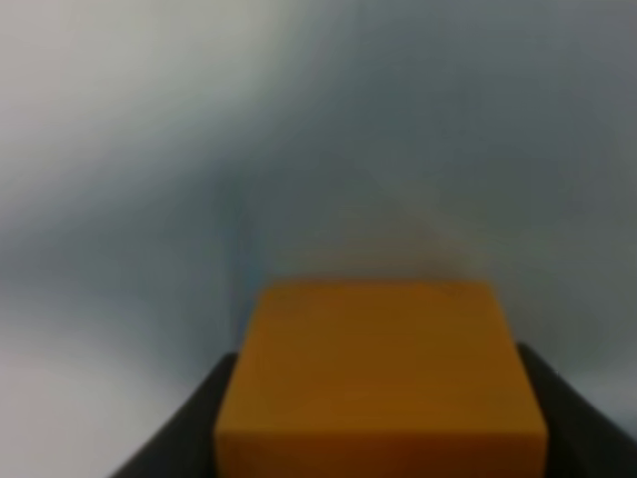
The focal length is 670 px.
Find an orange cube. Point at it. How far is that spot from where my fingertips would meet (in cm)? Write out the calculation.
Where the fingertips would meet: at (368, 387), depth: about 12.0 cm
Orange cube: at (378, 372), depth: about 9.7 cm
Forward = object depth - fingertip depth = 9.7 - 12.0 = -2.3 cm
Right of the fingertips: about 0.1 cm
Down from the fingertips: about -0.8 cm
Straight-line distance = sqrt(forward^2 + right^2 + down^2) = sqrt((-2.3)^2 + 0.1^2 + (-0.8)^2) = 2.4 cm
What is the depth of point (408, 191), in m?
0.110
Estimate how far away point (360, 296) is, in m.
0.114
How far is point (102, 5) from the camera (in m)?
0.101
